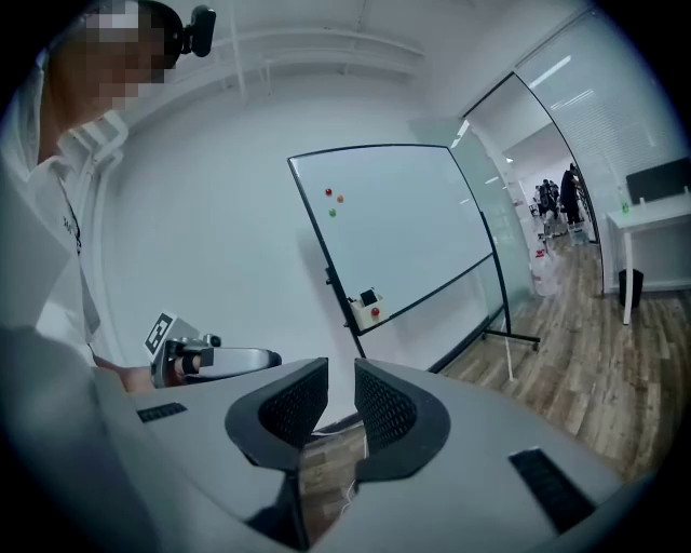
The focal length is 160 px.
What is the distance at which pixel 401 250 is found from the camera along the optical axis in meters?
0.77

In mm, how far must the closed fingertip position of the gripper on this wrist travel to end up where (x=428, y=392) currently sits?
66

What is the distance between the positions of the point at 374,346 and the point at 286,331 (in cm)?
60.0

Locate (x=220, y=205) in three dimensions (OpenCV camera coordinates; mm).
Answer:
(-845, -482, 910)

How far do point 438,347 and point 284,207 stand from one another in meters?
1.64

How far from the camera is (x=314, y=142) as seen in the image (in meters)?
1.11

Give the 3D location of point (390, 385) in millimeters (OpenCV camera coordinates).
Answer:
(22, 53, 69)

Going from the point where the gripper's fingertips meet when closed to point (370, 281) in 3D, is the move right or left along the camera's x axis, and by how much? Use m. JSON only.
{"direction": "right", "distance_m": 0.128}

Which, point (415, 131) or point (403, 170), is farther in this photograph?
point (415, 131)

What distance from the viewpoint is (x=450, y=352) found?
1250mm

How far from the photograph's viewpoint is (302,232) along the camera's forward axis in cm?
104.0

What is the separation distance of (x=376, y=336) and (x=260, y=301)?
0.80 metres

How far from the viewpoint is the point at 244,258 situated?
0.94 metres

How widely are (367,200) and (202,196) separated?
1.15 m

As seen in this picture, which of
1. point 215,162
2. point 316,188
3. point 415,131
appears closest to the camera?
point 316,188

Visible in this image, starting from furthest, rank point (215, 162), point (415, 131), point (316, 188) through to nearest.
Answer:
1. point (415, 131)
2. point (215, 162)
3. point (316, 188)

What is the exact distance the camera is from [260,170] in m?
0.99

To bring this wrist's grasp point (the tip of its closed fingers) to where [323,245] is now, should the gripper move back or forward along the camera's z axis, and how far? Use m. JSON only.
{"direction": "forward", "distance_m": 0.581}

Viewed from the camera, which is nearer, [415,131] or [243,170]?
[243,170]

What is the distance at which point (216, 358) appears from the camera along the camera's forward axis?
0.12 m

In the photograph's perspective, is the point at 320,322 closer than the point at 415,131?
Yes

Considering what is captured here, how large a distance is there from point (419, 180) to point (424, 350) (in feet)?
4.07

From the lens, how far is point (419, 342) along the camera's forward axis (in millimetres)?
1169

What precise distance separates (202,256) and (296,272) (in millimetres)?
649

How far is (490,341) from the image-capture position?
1159mm

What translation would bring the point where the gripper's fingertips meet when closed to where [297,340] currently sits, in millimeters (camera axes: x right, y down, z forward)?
(-291, 363, 876)

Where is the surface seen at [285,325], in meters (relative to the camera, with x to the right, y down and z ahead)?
(-0.369, 0.315, 0.972)
